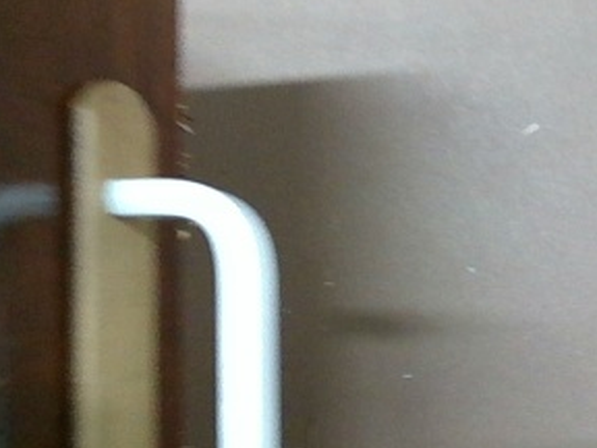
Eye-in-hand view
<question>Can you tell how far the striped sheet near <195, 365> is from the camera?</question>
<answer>not in this picture</answer>
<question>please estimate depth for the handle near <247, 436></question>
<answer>approximately 0.152 metres</answer>
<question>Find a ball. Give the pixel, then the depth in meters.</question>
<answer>not found</answer>
